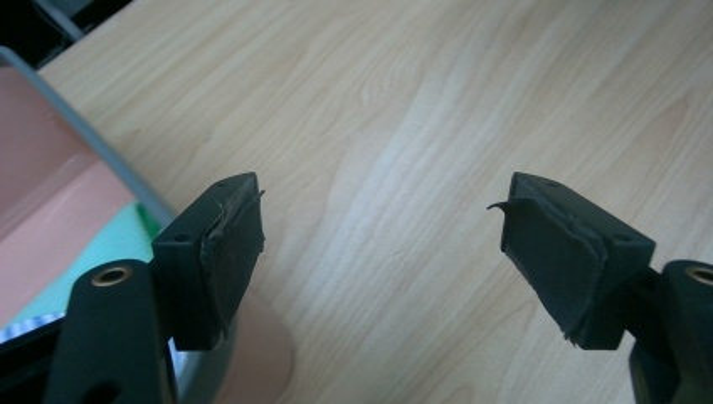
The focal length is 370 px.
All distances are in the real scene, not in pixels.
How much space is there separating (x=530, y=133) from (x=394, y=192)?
85 mm

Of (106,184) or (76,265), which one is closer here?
(76,265)

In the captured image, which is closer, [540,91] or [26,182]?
[540,91]

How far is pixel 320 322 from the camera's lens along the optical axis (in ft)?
0.606

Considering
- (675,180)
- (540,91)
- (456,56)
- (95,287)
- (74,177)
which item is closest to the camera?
(95,287)

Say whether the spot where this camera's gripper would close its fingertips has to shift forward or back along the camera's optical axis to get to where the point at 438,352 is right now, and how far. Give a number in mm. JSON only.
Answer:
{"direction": "forward", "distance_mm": 55}

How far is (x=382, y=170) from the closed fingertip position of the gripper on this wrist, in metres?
0.109

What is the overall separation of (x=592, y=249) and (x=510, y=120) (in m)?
0.162

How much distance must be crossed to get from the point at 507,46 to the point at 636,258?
8.52 inches

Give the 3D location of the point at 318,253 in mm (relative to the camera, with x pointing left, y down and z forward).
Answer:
(21, 28, 203)

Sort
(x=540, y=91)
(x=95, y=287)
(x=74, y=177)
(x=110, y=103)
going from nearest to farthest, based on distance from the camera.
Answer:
(x=95, y=287), (x=540, y=91), (x=74, y=177), (x=110, y=103)

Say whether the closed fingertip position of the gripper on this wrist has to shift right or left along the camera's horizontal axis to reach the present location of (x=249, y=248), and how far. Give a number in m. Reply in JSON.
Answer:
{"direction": "left", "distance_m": 0.038}

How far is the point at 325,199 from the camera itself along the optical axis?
219 millimetres

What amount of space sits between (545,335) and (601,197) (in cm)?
7.6

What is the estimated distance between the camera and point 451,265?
0.183 meters

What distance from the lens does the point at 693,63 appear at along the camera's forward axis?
207 mm

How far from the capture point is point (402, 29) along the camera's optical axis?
10.85 inches

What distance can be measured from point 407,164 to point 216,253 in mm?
158

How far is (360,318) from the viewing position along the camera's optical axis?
0.593 feet

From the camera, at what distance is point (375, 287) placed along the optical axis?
0.613ft

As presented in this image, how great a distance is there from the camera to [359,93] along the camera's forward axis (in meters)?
0.254

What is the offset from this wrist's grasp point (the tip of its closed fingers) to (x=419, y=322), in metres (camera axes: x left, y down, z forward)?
(-0.020, 0.055, 0.062)

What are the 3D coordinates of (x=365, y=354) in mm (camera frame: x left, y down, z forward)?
(-4, 72, 173)

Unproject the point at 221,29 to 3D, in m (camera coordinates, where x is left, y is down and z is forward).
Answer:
(0.124, -0.158, 0.331)

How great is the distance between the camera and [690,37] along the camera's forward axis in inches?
8.50

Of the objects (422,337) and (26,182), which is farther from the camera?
(26,182)

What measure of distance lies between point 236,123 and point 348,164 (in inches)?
3.89
